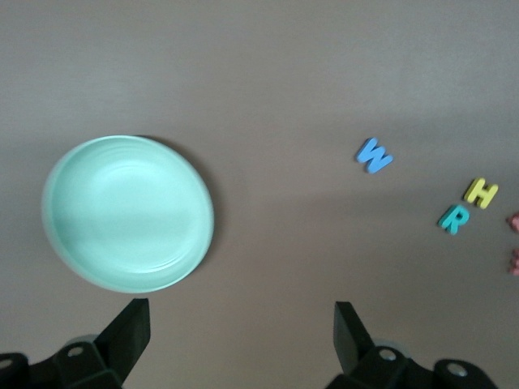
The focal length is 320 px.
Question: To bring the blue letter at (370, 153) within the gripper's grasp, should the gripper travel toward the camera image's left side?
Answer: no

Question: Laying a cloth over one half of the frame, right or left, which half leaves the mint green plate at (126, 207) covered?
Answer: left

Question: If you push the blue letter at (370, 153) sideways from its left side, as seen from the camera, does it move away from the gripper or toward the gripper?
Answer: away from the gripper

